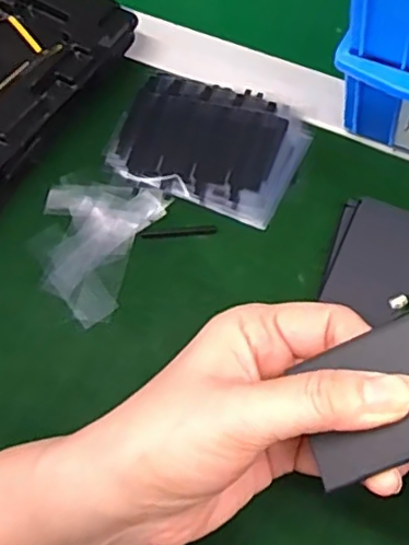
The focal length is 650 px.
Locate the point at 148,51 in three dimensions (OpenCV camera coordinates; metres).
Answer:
(-0.037, -0.147, 0.430)

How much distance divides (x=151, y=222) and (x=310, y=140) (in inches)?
4.21

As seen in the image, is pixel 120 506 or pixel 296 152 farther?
pixel 296 152

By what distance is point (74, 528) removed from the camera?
0.231 m

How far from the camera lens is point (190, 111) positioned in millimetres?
396

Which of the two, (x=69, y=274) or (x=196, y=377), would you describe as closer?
(x=196, y=377)

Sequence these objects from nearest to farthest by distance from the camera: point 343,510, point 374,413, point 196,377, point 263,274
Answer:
point 374,413, point 196,377, point 343,510, point 263,274

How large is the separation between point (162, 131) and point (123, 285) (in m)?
0.098

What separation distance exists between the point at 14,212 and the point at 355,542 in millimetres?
252

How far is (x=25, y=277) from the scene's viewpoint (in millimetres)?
364

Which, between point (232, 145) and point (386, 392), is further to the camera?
point (232, 145)

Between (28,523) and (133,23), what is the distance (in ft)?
0.982

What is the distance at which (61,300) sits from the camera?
0.356m

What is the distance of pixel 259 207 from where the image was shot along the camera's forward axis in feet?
1.208

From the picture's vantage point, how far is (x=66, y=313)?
0.353 meters

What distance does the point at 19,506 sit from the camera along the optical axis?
235mm

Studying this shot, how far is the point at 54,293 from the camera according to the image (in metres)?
0.358

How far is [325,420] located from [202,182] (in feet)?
0.653

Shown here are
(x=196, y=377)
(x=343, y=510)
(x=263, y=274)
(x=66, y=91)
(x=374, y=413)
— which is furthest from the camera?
(x=66, y=91)

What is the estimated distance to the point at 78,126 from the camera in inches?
15.73

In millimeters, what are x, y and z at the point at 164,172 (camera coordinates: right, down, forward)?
(-23, -59, 379)

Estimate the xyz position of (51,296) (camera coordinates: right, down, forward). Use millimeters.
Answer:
(-81, 12, 358)

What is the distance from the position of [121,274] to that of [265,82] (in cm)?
15.0
